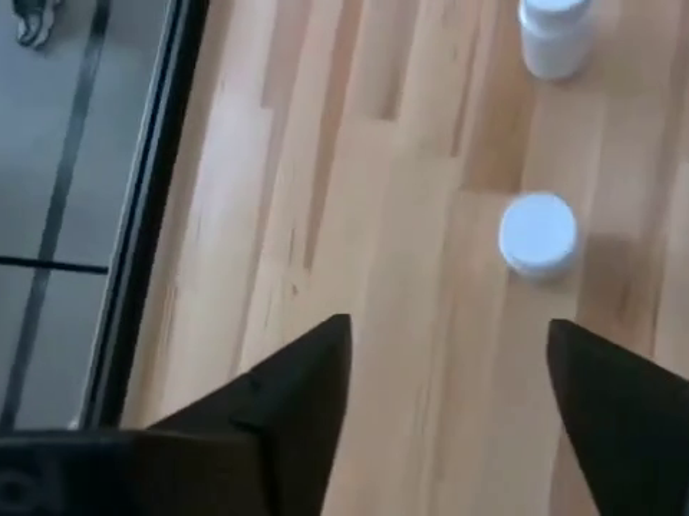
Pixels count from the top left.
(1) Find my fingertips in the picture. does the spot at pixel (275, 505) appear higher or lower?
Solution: Lower.
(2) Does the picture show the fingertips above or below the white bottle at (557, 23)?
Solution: Below.
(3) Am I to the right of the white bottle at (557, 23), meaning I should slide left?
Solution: Nope.
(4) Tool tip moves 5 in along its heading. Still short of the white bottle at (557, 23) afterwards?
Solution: Yep.
